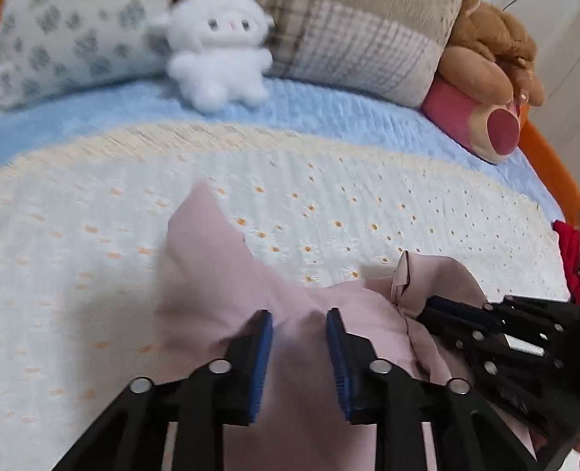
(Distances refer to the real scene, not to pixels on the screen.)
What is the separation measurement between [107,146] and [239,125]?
13.8cm

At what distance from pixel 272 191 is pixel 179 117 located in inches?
5.46

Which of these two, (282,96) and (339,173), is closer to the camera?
(339,173)

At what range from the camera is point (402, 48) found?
0.296 metres

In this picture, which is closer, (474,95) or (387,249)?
(387,249)

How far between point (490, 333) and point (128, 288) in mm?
243

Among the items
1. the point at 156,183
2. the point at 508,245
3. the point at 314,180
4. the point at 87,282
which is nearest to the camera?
the point at 87,282

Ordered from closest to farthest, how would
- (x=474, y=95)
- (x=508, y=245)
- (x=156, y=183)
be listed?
(x=156, y=183) → (x=508, y=245) → (x=474, y=95)

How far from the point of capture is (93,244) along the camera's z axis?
0.511 feet

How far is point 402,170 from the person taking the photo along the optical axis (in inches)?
11.84

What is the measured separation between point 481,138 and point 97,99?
691 millimetres

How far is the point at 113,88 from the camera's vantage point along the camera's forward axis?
0.844 feet

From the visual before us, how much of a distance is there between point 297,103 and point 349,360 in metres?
0.326

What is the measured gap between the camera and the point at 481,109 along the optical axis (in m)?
0.390

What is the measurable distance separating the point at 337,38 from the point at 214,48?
0.538 ft

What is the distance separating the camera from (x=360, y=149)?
11.66 inches

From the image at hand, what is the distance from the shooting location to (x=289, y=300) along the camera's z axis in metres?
0.148

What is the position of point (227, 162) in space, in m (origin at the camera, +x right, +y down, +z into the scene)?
(-0.055, -0.065, 0.224)

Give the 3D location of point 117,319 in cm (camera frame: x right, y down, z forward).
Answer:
(-11.3, 5.3, 13.7)

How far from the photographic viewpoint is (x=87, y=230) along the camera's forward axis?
0.158m

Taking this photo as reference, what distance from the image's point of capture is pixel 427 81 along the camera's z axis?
1.257ft

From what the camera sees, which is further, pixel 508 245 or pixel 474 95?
pixel 474 95

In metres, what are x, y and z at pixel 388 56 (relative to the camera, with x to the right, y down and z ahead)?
(0.143, -0.272, 0.307)
